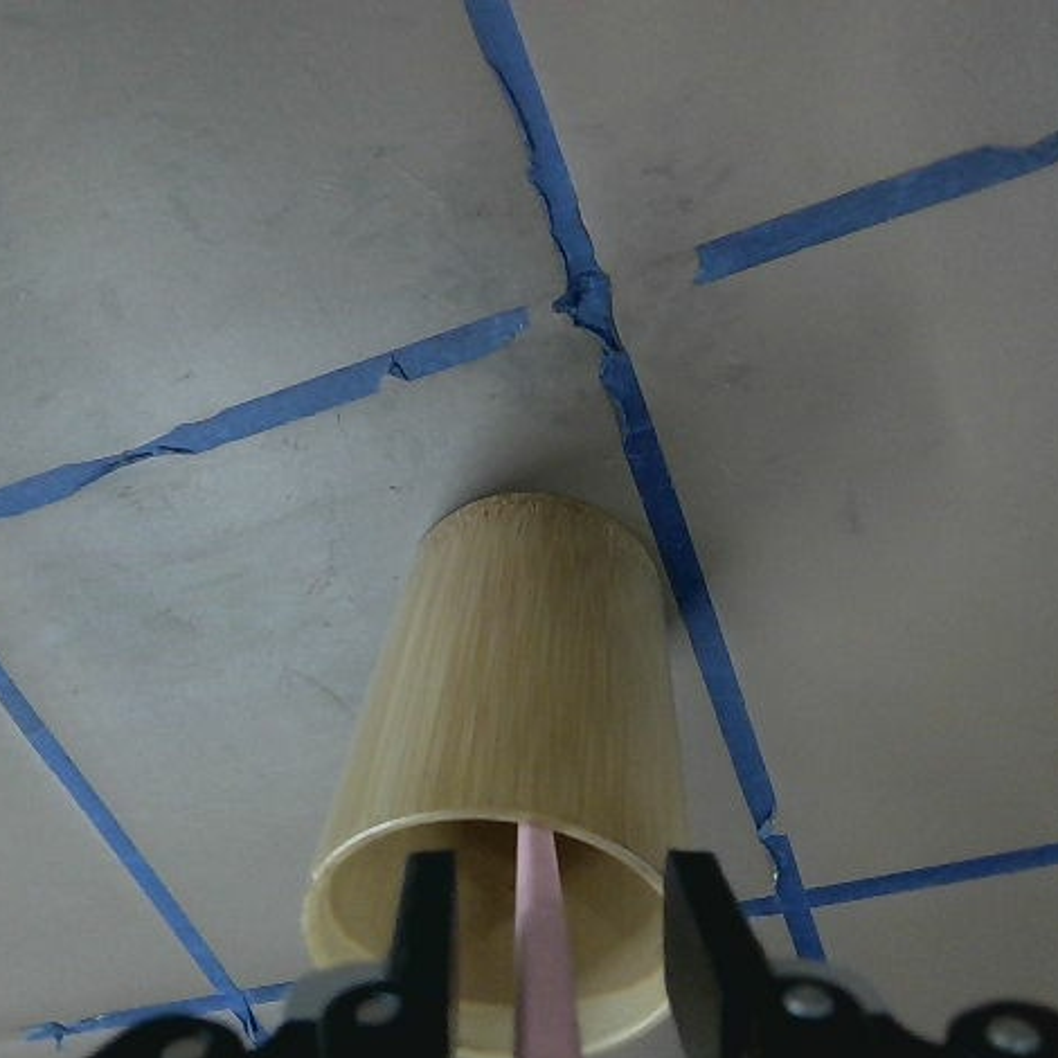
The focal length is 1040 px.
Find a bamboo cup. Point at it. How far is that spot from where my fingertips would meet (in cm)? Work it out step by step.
Where the fingertips would meet: at (560, 924), depth ~ 16.0 cm
Bamboo cup: at (518, 696), depth ~ 22.8 cm
Ahead = object depth - fingertip depth = 22.8 - 16.0 = 6.8 cm
Right of the fingertips ~ -0.5 cm
Down from the fingertips ~ -2.4 cm
Distance = sqrt(ahead**2 + right**2 + down**2) = sqrt(6.8**2 + (-0.5)**2 + (-2.4)**2) = 7.2 cm
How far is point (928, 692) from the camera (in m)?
0.331
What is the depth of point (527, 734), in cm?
21.8
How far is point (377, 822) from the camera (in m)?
0.206
